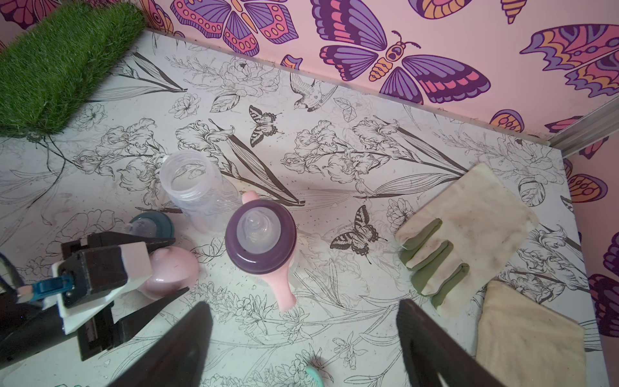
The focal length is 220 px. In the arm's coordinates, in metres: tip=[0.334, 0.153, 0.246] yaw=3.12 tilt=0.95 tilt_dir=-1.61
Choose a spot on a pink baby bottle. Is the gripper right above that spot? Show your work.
Pink baby bottle: pixel (261, 230)
Spot straight below the gripper: (299, 313)
Gap right in the picture ≈ -0.036 m
Gap up in the picture ≈ 0.060 m
Picture right, in the arm's axes = (cos(yaw), sin(yaw)) = (cos(3.12), sin(3.12)) = (-1.000, 0.022)
Picture up, in the arm's axes = (-sin(yaw), cos(yaw)) = (-0.022, -1.000)
Move = gap right × picture right + gap up × picture up = -0.036 × (-1.000, 0.022) + 0.060 × (-0.022, -1.000) = (0.035, -0.061) m
Target = tip + move = (0.334, 0.153) + (0.035, -0.061) = (0.369, 0.092) m
Distance to move = √(0.035² + (-0.061)²) = 0.070 m
Lined up (within 0.02 m)? 0.070 ≥ 0.02, so no
